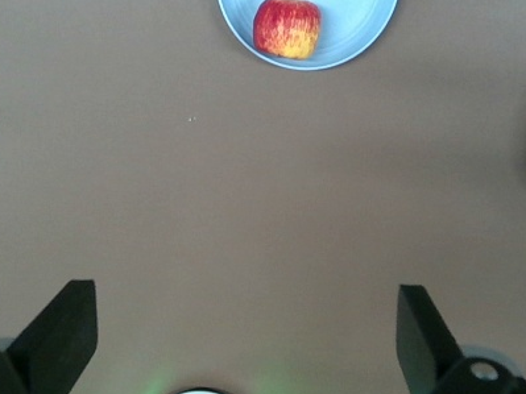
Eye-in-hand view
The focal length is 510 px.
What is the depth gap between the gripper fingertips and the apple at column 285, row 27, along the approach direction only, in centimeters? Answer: 36.7
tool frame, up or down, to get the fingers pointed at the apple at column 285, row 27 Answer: up
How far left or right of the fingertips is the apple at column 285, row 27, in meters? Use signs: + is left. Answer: -0.015
